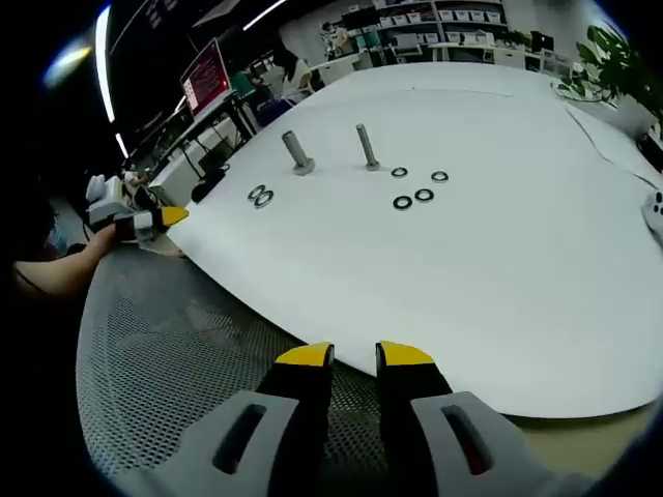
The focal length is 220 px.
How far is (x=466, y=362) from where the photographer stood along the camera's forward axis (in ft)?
0.352

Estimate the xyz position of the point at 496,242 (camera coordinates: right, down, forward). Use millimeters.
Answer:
(123, -3, 146)

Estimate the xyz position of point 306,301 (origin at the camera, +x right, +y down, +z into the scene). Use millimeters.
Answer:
(-32, 46, 178)

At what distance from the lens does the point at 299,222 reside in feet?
0.800

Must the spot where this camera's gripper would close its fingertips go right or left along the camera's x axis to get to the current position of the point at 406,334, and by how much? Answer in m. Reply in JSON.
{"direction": "right", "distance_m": 0.030}

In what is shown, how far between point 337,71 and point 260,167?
3561mm

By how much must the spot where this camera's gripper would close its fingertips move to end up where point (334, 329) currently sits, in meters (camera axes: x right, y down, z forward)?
(-0.019, 0.007, 0.027)

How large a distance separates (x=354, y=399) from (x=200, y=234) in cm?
37.0

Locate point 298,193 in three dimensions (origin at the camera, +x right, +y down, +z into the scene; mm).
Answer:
(-61, -72, 283)

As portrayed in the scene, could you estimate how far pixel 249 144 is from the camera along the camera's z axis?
589 millimetres

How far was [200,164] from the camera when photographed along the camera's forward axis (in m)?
1.662

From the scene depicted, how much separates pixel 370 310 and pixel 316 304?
4.5 cm

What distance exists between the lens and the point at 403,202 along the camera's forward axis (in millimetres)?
206

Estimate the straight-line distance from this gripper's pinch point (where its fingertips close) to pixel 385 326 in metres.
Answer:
0.023

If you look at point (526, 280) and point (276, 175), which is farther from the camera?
point (276, 175)

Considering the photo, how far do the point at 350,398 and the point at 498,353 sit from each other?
0.333ft

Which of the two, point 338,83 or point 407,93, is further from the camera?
point 338,83

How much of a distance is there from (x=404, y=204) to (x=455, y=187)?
5.7cm

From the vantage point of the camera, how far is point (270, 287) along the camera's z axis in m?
0.202

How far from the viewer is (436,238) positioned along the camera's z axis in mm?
170

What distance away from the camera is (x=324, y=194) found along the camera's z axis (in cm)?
25.9

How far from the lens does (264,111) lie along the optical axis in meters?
2.149

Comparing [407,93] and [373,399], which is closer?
[373,399]

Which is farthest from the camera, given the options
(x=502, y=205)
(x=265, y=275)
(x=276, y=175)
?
(x=276, y=175)

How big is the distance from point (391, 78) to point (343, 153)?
559 millimetres

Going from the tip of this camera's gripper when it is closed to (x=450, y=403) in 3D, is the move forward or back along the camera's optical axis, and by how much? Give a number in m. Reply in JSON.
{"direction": "back", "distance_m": 0.075}

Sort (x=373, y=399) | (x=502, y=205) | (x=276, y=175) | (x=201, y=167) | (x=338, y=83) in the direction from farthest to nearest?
(x=201, y=167) > (x=338, y=83) > (x=276, y=175) > (x=502, y=205) > (x=373, y=399)
